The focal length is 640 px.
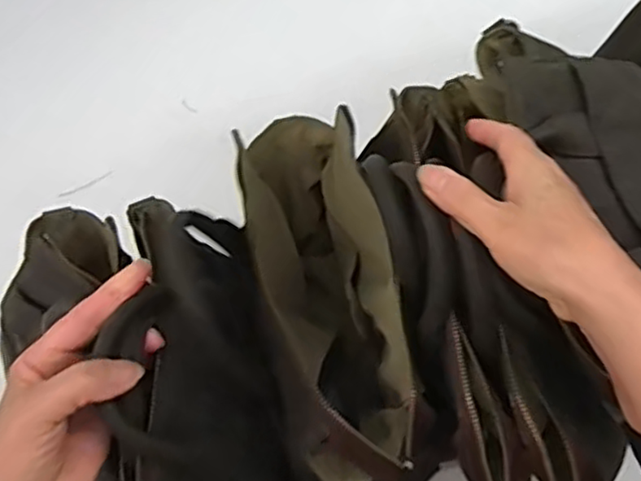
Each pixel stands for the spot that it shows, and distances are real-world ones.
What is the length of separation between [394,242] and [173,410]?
16.8 centimetres

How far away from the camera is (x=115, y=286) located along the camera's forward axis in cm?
40.6

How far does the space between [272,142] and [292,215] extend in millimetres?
67

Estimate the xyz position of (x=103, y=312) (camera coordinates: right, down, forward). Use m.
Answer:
(-0.123, 0.041, 0.408)

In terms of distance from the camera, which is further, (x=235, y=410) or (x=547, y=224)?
(x=235, y=410)

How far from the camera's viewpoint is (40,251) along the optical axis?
0.52m

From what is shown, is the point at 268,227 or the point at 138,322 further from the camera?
the point at 268,227

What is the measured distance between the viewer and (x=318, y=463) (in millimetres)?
414

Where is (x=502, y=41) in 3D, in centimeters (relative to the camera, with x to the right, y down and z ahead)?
(13.6, -14.9, 45.5)

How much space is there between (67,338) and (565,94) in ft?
1.15

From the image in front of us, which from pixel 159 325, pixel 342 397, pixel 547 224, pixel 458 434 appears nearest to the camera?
pixel 547 224

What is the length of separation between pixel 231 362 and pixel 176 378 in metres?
0.03

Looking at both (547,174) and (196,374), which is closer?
(547,174)

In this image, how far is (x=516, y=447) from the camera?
36.0cm

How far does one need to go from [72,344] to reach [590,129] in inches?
14.00

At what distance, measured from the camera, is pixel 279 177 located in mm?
551

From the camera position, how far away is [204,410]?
0.43 meters

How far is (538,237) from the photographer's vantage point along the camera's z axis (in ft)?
0.98

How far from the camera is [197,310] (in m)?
0.43

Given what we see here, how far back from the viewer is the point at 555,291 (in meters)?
0.30

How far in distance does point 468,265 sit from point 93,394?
0.693 ft

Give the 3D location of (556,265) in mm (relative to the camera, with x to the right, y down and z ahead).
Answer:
(113, 12, 293)

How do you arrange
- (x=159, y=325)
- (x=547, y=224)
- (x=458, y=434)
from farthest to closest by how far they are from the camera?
(x=159, y=325) → (x=458, y=434) → (x=547, y=224)
